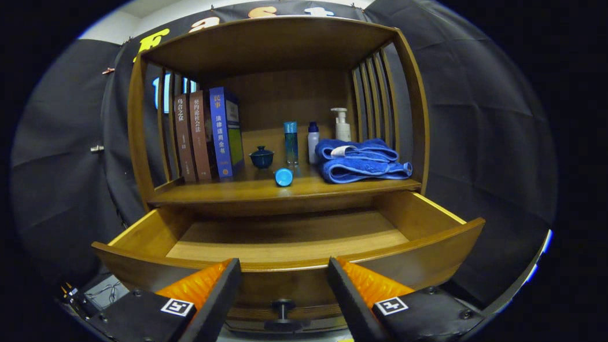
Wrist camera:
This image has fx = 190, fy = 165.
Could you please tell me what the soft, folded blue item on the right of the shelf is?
A towel
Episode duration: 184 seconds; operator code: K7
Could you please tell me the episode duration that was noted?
184 seconds
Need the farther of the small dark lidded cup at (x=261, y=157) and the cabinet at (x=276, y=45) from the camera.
small dark lidded cup
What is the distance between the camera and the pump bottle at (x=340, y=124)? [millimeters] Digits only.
542
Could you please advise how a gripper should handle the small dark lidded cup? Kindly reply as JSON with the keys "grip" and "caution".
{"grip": "Hold the body gently from both sides and keep it upright", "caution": "The lid may be loose, so avoid tilting it or squeezing hard"}
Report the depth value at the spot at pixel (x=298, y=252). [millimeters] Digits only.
327
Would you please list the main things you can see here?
Books, lidded cup, bottles, towel, wooden cabinet, open drawer, gripper jaws
